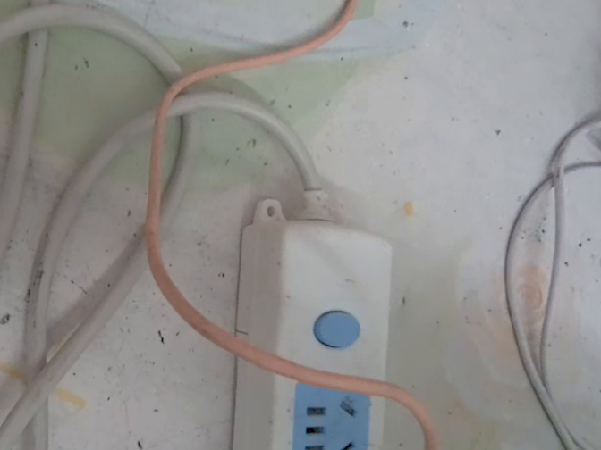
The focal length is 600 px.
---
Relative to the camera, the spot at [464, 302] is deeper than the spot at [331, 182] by 44 millimeters.
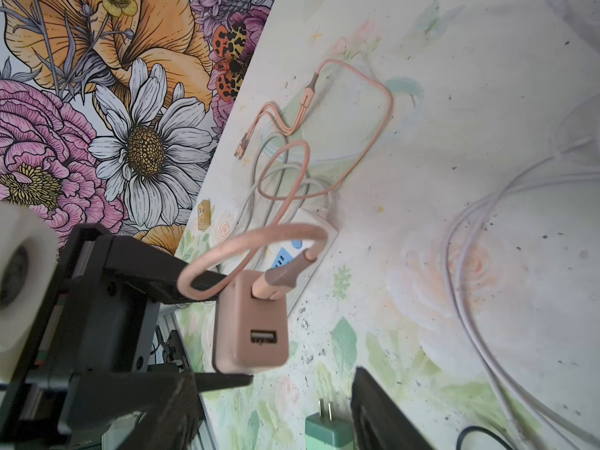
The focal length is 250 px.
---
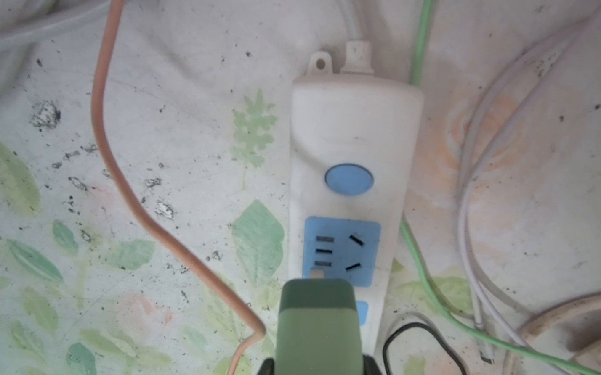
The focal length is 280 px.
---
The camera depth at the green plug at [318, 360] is 77 millimeters.
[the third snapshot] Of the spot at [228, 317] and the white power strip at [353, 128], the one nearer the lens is the white power strip at [353, 128].
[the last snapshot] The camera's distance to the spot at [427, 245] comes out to 155 millimeters.
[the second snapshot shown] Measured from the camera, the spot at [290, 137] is 404 millimeters away.
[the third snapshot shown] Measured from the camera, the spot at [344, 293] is 95 millimeters away.
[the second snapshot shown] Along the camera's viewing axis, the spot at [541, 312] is 182 millimeters out.
